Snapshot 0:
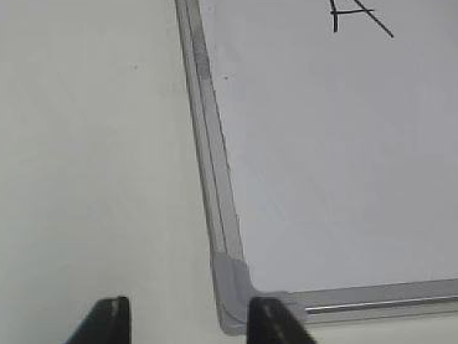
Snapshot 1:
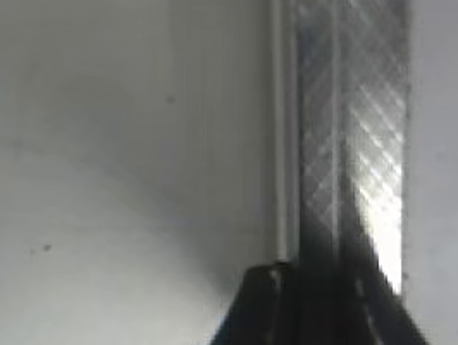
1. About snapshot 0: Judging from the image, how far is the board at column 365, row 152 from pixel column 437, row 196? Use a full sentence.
Taking depth into account, the board at column 365, row 152 and pixel column 437, row 196 are 2.2 inches apart.
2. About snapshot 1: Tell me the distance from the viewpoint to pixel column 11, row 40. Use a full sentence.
The camera depth at pixel column 11, row 40 is 4.3 inches.
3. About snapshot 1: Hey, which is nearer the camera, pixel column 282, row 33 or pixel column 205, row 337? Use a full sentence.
Comparing pixel column 282, row 33 and pixel column 205, row 337, the smaller distance from the camera belongs to pixel column 282, row 33.
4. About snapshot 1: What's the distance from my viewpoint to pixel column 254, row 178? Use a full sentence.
The range from the camera to pixel column 254, row 178 is 4.7 inches.
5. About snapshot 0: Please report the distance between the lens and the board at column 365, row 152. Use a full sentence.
The camera sees the board at column 365, row 152 at a depth of 17.5 inches.
